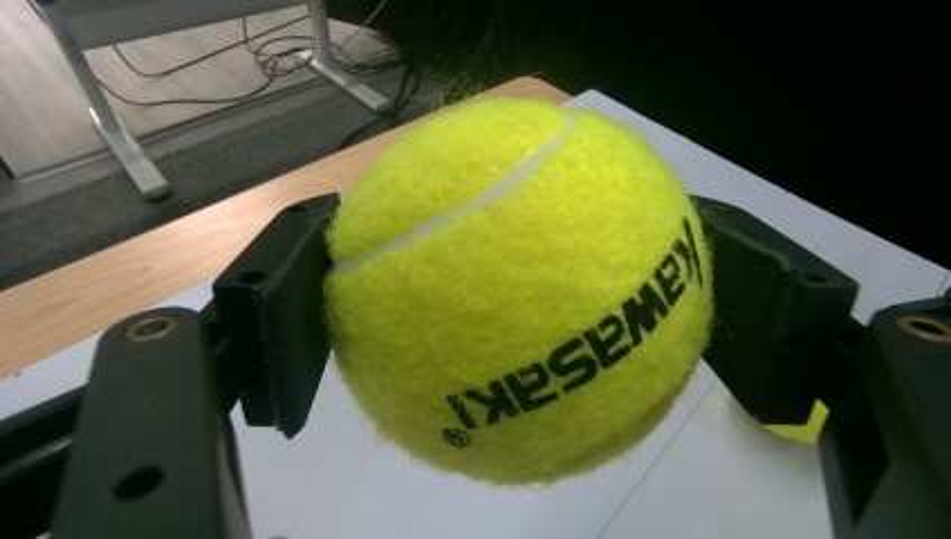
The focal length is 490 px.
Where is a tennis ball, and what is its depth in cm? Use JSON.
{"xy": [519, 297], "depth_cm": 7.3}
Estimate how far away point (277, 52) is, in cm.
202.2
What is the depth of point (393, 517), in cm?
25.7
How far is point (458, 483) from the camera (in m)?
0.273
